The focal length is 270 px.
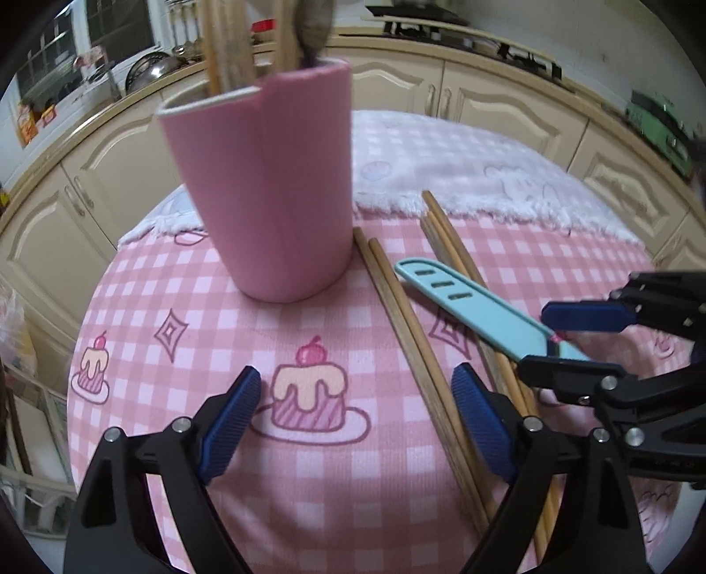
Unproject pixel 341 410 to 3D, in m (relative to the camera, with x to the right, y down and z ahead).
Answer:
(-0.006, 0.052, 0.115)

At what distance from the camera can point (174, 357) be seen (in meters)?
0.12

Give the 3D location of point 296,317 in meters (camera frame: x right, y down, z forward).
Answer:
(-0.031, 0.012, 0.140)

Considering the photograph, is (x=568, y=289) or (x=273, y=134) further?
(x=568, y=289)

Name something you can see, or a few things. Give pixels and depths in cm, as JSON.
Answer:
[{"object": "checked bench", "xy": [176, 309], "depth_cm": 14.2}, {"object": "pink holder", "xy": [269, 189], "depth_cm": 8.6}]

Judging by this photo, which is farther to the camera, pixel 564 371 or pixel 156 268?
pixel 156 268

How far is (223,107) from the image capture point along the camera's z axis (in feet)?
0.19

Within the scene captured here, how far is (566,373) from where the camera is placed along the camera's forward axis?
0.09 m

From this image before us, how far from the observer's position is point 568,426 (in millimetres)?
102

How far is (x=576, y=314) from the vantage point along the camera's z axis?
0.375ft

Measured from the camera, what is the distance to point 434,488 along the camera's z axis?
0.09 metres

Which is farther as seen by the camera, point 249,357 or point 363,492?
point 249,357

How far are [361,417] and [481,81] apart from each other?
30.76 inches

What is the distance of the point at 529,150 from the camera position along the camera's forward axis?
26.2cm

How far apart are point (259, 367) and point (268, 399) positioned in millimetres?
17

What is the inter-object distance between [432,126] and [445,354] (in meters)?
0.28

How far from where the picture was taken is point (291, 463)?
0.330ft
